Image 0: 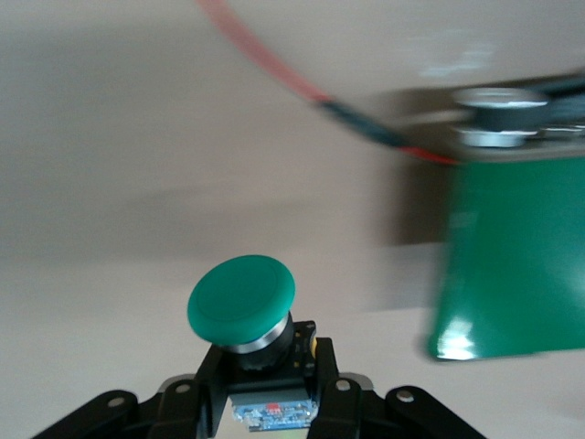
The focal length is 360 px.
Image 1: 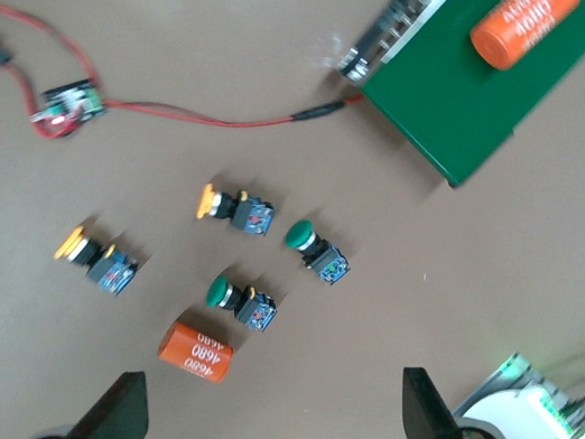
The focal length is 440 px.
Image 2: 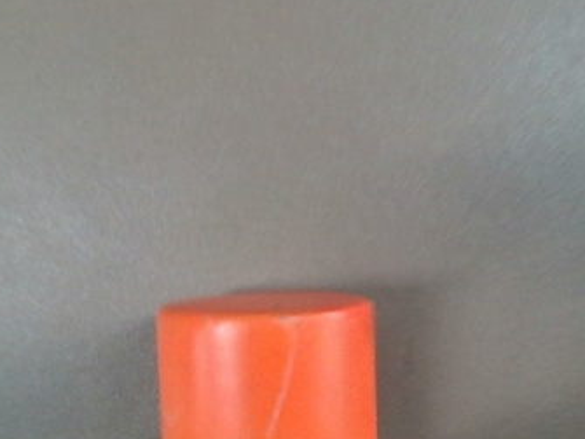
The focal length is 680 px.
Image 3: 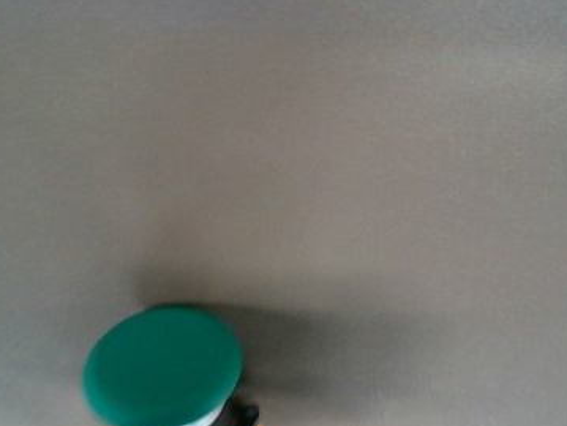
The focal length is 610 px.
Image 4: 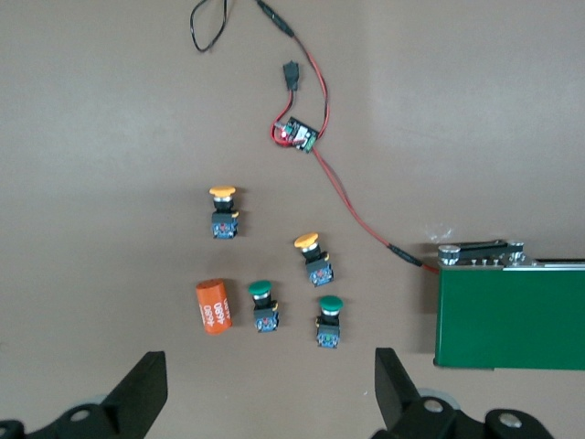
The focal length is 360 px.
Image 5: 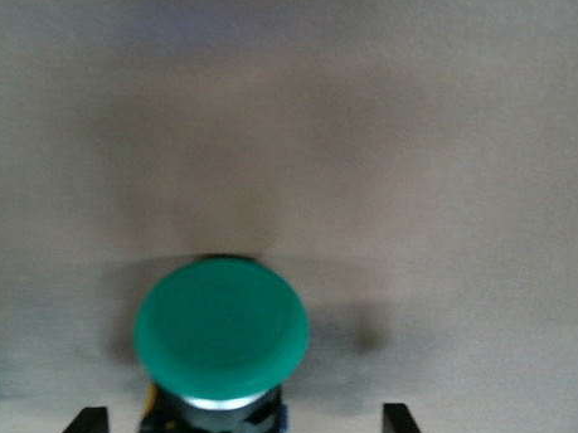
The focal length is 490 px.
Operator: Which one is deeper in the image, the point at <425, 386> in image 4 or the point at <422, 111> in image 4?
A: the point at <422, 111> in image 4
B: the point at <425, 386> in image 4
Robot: B
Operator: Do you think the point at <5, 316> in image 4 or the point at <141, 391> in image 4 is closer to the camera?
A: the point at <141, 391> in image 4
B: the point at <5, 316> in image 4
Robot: A
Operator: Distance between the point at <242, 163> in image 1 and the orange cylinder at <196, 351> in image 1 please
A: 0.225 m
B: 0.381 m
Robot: A
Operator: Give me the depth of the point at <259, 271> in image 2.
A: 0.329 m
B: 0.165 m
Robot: B
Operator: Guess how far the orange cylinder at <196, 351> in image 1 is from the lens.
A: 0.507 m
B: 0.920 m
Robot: A
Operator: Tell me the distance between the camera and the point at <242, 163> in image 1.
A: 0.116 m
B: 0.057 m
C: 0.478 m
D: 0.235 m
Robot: C
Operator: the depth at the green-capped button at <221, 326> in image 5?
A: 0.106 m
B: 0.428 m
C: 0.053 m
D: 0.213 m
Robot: A
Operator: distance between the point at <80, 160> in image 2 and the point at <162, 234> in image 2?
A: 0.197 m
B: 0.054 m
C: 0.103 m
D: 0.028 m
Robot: D
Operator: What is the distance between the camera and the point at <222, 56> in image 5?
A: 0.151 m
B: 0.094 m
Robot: B
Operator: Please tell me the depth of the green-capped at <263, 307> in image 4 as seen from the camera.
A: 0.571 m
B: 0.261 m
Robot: A
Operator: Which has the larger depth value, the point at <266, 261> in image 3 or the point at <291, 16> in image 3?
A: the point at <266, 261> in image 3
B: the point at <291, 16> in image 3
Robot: A
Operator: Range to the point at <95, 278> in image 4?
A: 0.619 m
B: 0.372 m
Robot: A
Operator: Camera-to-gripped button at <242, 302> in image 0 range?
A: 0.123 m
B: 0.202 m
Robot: A
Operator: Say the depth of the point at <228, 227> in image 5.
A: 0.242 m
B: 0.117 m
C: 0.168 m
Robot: B
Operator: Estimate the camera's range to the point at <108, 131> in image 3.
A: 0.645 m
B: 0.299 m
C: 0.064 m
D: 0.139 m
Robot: D
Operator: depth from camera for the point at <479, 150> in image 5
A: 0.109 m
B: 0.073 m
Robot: A
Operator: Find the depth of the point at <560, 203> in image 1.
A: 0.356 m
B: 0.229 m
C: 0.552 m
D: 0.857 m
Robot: C
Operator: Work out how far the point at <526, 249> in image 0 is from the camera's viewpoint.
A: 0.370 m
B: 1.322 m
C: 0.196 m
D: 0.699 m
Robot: C
